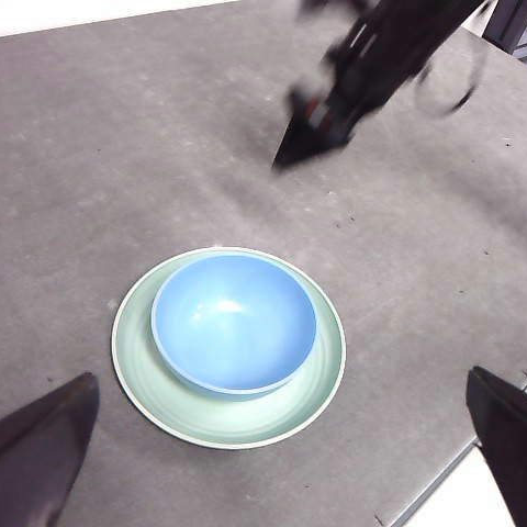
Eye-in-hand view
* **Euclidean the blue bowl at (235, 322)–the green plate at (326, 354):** 9 centimetres
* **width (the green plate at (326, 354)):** 21 centimetres
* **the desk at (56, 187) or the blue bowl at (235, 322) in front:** the blue bowl
